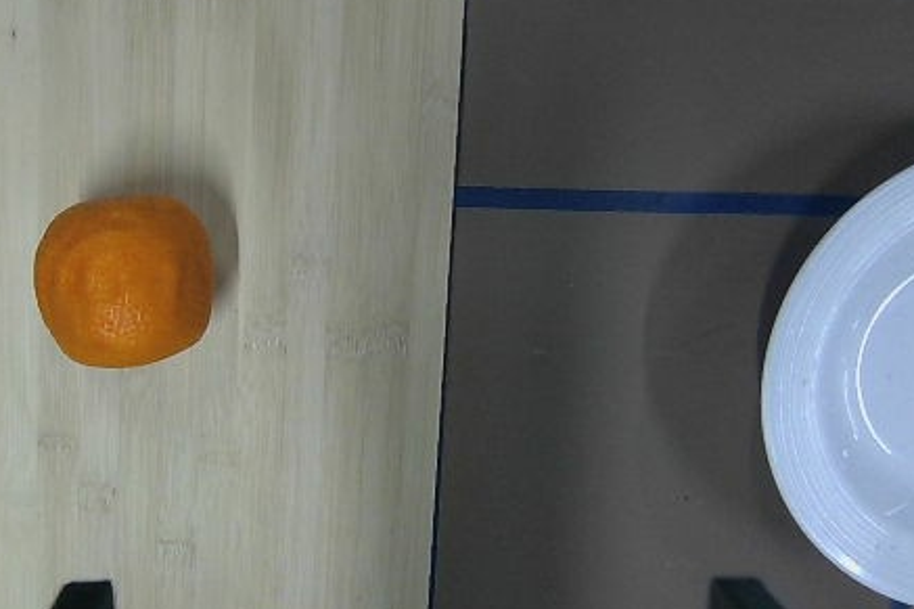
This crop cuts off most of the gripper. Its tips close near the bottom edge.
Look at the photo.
Per the wrist feed, pointing the jaws at the orange at <124, 279> needs a move up.
Laterally, the orange at <124, 279> lies away from the gripper tips by 9.4 cm left.
